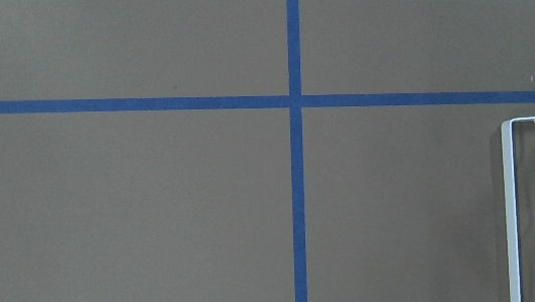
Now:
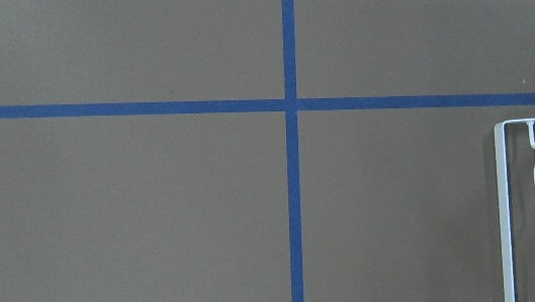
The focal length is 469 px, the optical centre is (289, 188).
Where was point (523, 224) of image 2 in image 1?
[530, 223]
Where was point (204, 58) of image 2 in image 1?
[208, 53]
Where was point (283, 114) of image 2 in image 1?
[287, 110]
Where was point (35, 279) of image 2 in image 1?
[36, 276]
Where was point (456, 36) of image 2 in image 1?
[463, 33]
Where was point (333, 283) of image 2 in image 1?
[337, 282]
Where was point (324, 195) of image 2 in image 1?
[328, 193]
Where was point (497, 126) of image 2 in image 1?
[504, 123]
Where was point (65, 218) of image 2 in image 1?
[66, 215]
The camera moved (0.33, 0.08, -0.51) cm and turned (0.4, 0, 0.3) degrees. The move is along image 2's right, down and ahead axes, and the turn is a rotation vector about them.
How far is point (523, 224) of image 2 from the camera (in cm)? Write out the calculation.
Same point in image 1: (530, 223)
Lens distortion: small
With the camera's turn undone = (530, 223) rotated by (-0.4, 0, -0.3) degrees = (530, 225)
Parallax in x = 530 - 523 = 7 px, too small to triangulate
Depth by eye: about 39.6 cm
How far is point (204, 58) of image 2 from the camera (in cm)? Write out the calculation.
Same point in image 1: (208, 53)
Lens distortion: small
With the camera's turn undone = (208, 53) rotated by (-0.4, 0, -0.3) degrees = (207, 57)
Parallax in x = 207 - 204 = 3 px, too small to triangulate
Depth by eye: about 38.8 cm
